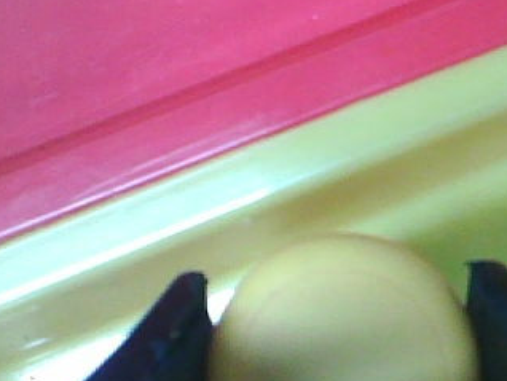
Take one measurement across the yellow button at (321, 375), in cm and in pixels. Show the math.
Actual size ≈ 2.9 cm
Endpoints: (209, 375), (479, 375)
Size in pixels = 479 - 209 = 270 px
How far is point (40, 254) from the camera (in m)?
0.17
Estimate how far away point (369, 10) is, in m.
0.20
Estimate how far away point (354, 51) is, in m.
0.17
